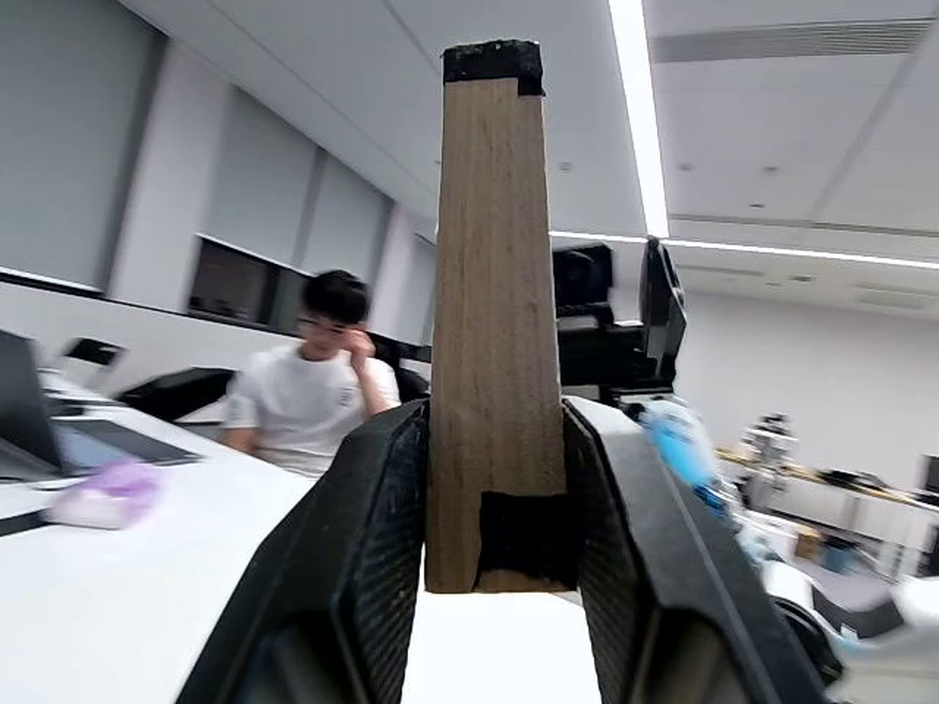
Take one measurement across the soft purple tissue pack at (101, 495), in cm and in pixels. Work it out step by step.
Actual size ≈ 8.2 cm
Edge pixels: (101, 470), (101, 527)
Apparent size = 527 − 470 = 57 px
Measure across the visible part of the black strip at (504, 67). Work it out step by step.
Actual size ≈ 2.7 cm
Edge pixels: (445, 67), (542, 67)
Apparent size = 542 − 445 = 97 px
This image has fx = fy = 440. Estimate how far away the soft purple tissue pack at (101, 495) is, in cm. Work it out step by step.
Distance = focal length × actual size / apparent size = 440 × 8.2 / 57 = 63.3 cm
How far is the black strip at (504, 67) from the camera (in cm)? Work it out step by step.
Distance = focal length × actual size / apparent size = 440 × 2.7 / 97 = 12.2 cm
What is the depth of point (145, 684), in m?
0.385
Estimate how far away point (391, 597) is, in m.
0.065
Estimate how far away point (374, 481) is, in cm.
6.4
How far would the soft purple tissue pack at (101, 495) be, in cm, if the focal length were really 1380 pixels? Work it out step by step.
Distance = focal length × actual size / apparent size = 1380 × 8.2 / 57 = 198.5 cm
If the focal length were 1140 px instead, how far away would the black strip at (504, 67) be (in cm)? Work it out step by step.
Distance = focal length × actual size / apparent size = 1140 × 2.7 / 97 = 31.7 cm
